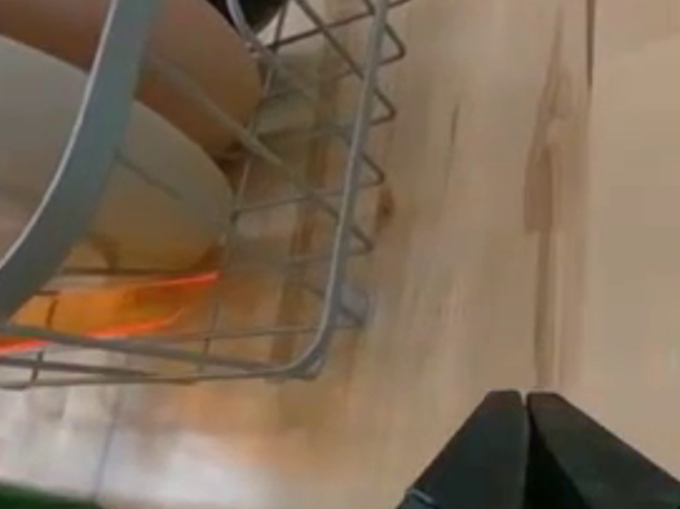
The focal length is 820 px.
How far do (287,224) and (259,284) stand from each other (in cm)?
2.8

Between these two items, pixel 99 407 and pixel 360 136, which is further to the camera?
pixel 99 407

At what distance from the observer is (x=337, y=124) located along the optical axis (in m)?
0.349

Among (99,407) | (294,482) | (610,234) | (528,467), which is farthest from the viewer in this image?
(99,407)

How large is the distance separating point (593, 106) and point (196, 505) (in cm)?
21.0

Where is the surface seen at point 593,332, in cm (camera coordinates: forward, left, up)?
(23.8, -7.7, -2.3)

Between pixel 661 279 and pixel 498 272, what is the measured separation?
5.7cm

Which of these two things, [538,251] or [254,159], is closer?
[538,251]

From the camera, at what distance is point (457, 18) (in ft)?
1.084

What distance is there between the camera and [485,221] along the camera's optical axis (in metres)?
0.281

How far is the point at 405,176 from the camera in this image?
12.38 inches

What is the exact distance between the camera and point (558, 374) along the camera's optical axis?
24.0 cm

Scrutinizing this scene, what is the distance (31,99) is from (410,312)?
145 mm

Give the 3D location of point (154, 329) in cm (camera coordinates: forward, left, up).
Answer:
(36.8, 7.9, -3.3)

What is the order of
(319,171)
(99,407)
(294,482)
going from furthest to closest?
(99,407), (319,171), (294,482)

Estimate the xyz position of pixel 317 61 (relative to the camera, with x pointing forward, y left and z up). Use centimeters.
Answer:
(37.7, 0.9, 8.7)

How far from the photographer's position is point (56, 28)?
9.49 inches

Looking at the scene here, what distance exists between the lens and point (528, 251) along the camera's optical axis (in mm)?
265

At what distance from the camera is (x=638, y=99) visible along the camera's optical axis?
259 mm

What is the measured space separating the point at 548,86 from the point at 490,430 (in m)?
0.221

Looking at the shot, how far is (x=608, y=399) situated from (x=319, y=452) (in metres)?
0.109

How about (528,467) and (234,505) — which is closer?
(528,467)

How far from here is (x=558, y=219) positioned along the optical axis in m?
0.262
